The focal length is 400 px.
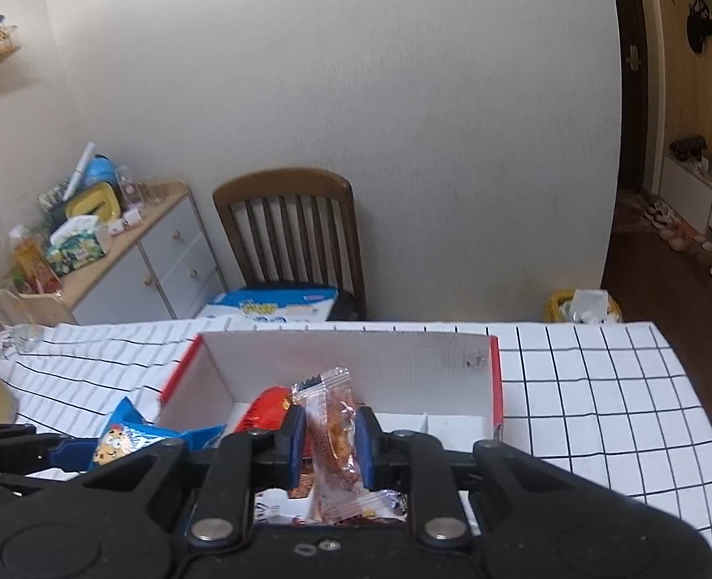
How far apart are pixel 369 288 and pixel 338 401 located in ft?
3.625

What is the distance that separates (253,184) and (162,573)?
1.085 m

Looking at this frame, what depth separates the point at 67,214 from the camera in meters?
0.793

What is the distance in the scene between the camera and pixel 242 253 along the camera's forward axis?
1.187m

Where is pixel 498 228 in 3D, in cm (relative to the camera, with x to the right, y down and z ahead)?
(40.8, -17.9, 106.9)

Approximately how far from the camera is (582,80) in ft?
2.559

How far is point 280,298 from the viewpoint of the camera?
1100 mm

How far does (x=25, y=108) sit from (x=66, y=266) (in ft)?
1.784

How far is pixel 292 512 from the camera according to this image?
10.58 inches

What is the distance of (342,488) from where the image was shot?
4.87 inches

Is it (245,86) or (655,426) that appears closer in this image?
(655,426)

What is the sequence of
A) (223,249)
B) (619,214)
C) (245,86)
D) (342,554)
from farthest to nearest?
(619,214) > (223,249) > (245,86) > (342,554)

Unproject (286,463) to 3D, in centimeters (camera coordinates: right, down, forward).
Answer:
(-1.6, 4.1, 8.6)

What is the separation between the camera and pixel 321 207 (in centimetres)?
104.8

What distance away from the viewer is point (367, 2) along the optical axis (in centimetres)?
75.9

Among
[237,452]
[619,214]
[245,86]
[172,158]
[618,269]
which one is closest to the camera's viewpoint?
[237,452]

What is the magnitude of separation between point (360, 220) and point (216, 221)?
0.444m

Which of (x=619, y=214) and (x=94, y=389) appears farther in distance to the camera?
(x=619, y=214)

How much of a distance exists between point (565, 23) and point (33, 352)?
1.372m

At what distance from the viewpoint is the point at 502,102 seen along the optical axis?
2.834 ft

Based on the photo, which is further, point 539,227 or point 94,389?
point 539,227

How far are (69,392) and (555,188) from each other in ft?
3.884

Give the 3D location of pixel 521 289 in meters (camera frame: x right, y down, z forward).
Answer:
(0.522, -0.007, 1.173)
